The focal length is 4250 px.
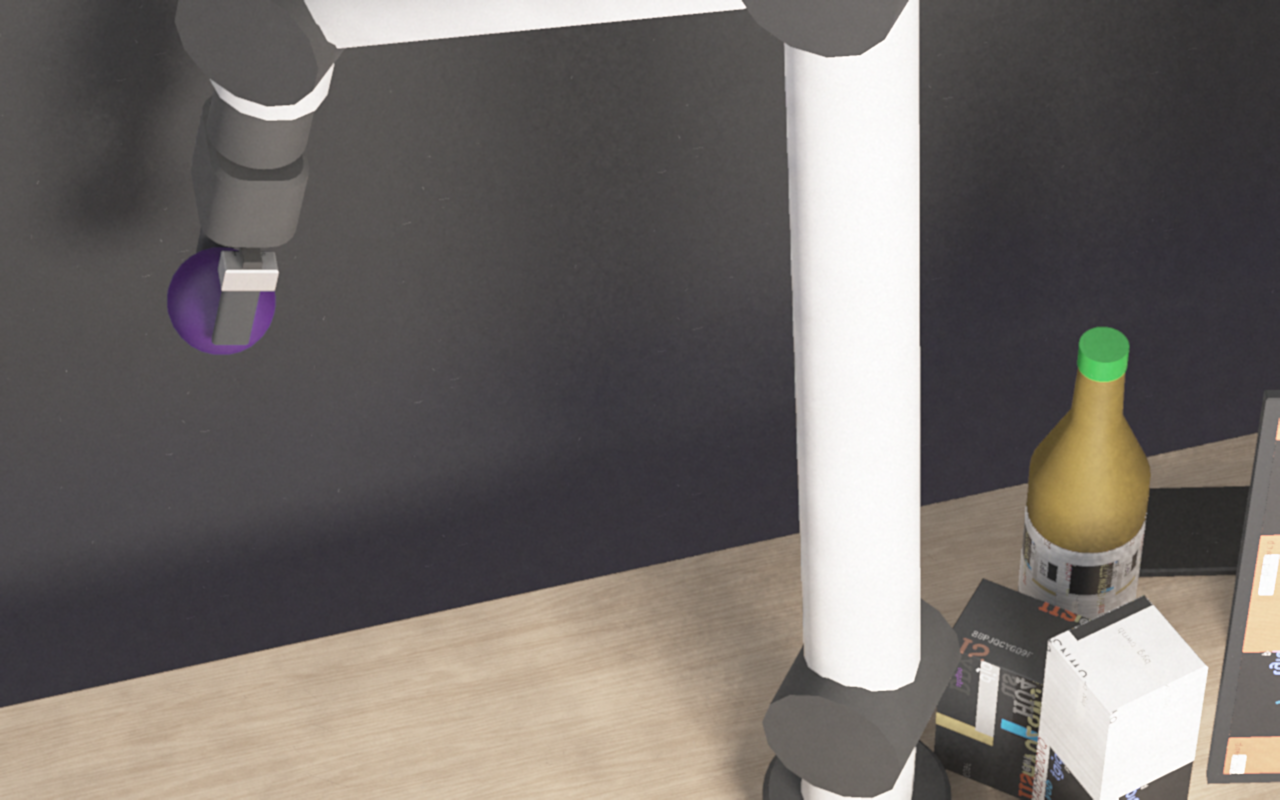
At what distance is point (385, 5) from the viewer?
234.3 cm

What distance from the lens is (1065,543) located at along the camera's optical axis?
8.769 feet

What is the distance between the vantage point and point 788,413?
120.08 inches

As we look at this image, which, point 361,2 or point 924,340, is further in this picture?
point 924,340

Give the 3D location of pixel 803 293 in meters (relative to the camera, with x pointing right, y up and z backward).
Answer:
(0.090, 0.059, -2.344)

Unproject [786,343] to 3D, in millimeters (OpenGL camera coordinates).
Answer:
(103, 40, -2995)

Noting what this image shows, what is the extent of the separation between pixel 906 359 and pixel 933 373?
688 mm

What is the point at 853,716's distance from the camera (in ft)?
8.390

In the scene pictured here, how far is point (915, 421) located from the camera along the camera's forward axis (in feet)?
7.970

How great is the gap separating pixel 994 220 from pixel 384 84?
1.600 feet

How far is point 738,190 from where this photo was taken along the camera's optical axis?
112.96 inches

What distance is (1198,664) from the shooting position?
8.379ft

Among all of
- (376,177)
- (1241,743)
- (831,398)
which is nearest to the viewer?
(831,398)

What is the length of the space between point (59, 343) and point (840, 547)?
0.605 m

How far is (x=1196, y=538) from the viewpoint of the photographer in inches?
112.97

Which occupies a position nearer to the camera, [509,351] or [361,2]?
[361,2]

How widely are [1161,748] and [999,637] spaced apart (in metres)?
0.135
